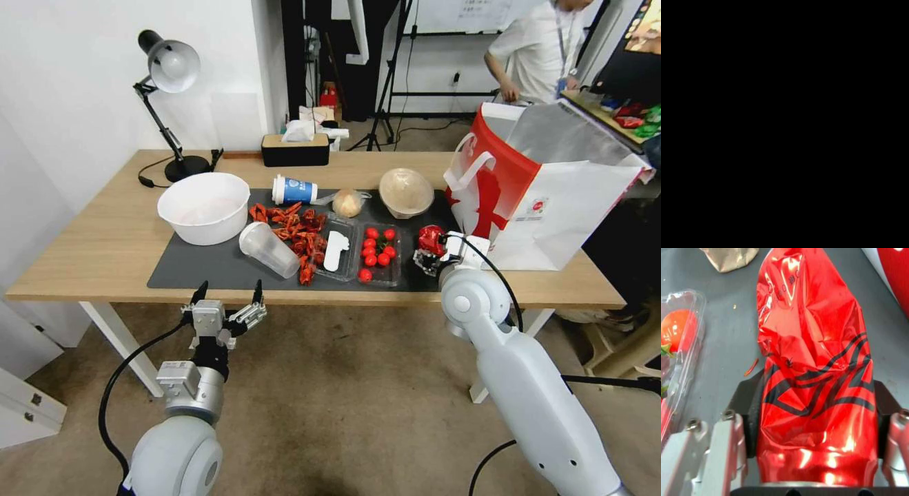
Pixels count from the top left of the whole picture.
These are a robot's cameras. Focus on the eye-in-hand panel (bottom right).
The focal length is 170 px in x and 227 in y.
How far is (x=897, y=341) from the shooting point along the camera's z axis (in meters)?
0.13

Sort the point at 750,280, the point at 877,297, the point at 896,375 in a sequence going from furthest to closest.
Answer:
the point at 750,280, the point at 877,297, the point at 896,375

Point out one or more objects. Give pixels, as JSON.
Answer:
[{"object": "crushed red drink can", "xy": [814, 362]}]

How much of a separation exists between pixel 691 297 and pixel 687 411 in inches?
4.04

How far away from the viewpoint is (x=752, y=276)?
0.21 meters

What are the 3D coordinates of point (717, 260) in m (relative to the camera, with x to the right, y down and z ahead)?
(-0.082, -0.100, 0.205)

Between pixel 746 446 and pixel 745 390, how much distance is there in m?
0.02

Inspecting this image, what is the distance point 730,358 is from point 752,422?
0.09 m

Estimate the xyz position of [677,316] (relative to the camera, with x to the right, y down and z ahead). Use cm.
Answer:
(-9.9, -3.9, 16.0)

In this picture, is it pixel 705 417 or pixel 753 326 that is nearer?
pixel 705 417

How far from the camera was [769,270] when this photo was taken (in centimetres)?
13.0

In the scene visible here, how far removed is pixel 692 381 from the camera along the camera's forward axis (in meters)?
0.16

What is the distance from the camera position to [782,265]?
0.408 ft

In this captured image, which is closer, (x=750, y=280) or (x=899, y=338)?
(x=899, y=338)

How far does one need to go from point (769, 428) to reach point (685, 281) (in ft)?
0.72

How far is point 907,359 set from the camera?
0.406 feet

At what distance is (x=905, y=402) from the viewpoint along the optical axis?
0.366 feet

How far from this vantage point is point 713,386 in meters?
0.15
